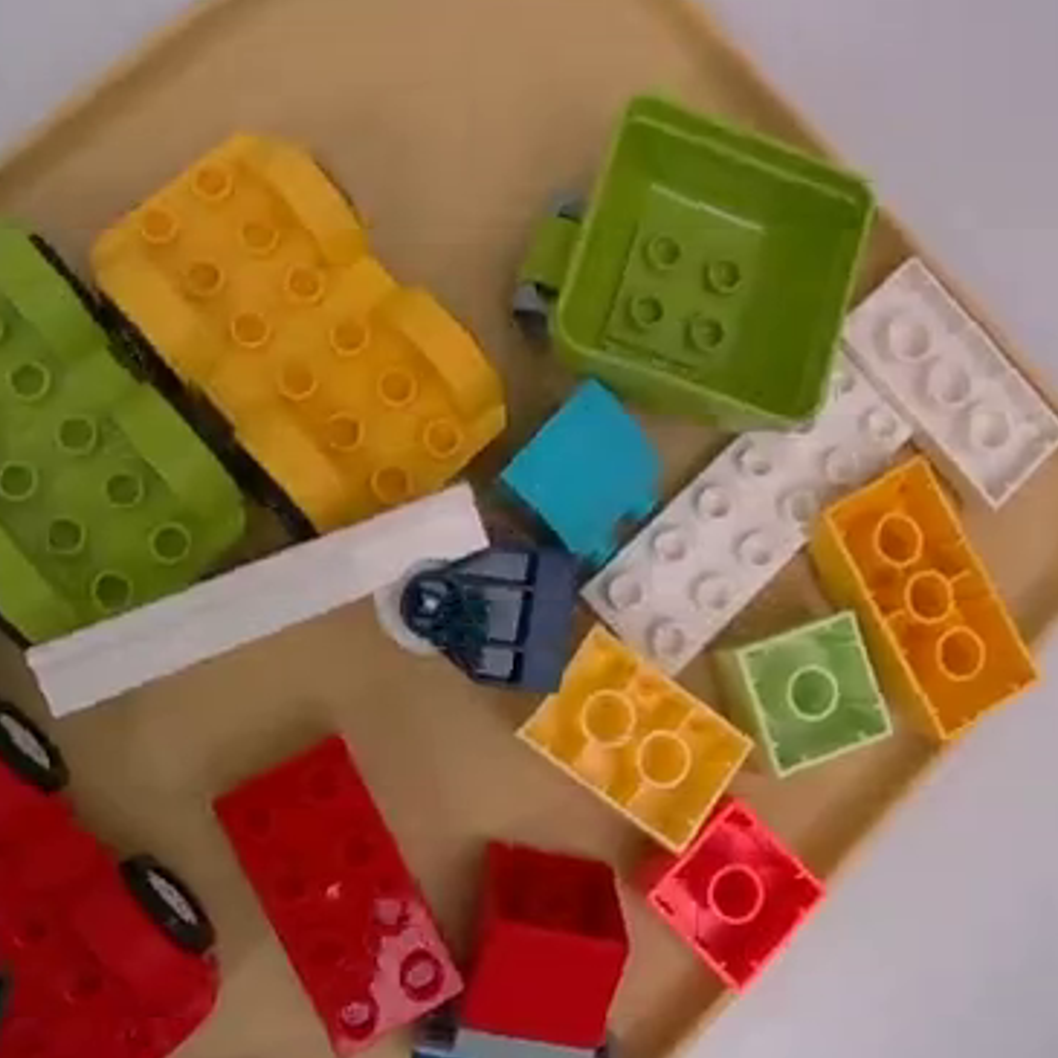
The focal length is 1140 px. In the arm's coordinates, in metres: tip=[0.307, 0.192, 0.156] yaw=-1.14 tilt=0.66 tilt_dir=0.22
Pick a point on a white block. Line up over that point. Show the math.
White block: at (302, 581)
Where the gripper would land: (420, 797)
Offset right in the image: about -0.028 m
Offset up in the image: about 0.048 m
Image right, in the arm's axes = (cos(yaw), sin(yaw)) = (cos(-1.14), sin(-1.14)) = (0.418, -0.909)
Image up, in the arm's axes = (-sin(yaw), cos(yaw)) = (0.909, 0.418)
Move = offset right * image right + offset up * image up = -0.028 * (0.418, -0.909) + 0.048 * (0.909, 0.418) = (0.032, 0.046) m
Goal = tip + move = (0.307, 0.192) + (0.032, 0.046) = (0.339, 0.238) m
Distance to move = sqrt(0.032^2 + 0.046^2) = 0.056 m
Lined up to begin with (within 0.02 m)? 0.056 >= 0.02, so no
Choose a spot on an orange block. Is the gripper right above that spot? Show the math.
Orange block: at (891, 549)
Where the gripper would land: (420, 797)
Offset right in the image: about 0.118 m
Offset up in the image: about 0.061 m
Image right, in the arm's axes = (cos(yaw), sin(yaw)) = (cos(-1.14), sin(-1.14)) = (0.418, -0.909)
Image up, in the arm's axes = (-sin(yaw), cos(yaw)) = (0.909, 0.418)
Move = offset right * image right + offset up * image up = 0.118 * (0.418, -0.909) + 0.061 * (0.909, 0.418) = (0.105, -0.082) m
Goal = tip + move = (0.307, 0.192) + (0.105, -0.082) = (0.412, 0.110) m
Distance to move = sqrt(0.105^2 + (-0.082)^2) = 0.133 m
Lined up (within 0.02 m)? 0.133 >= 0.02, so no
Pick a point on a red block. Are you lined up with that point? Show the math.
Red block: at (311, 839)
Where the gripper would land: (420, 797)
Offset right in the image: about -0.024 m
Offset up in the image: about -0.008 m
Image right, in the arm's axes = (cos(yaw), sin(yaw)) = (cos(-1.14), sin(-1.14)) = (0.418, -0.909)
Image up, in the arm's axes = (-sin(yaw), cos(yaw)) = (0.909, 0.418)
Move = offset right * image right + offset up * image up = -0.024 * (0.418, -0.909) + (-0.008) * (0.909, 0.418) = (-0.017, 0.018) m
Goal = tip + move = (0.307, 0.192) + (-0.017, 0.018) = (0.290, 0.210) m
Distance to move = sqrt((-0.017)^2 + 0.018^2) = 0.025 m
Lined up (within 0.02 m)? 0.025 >= 0.02, so no
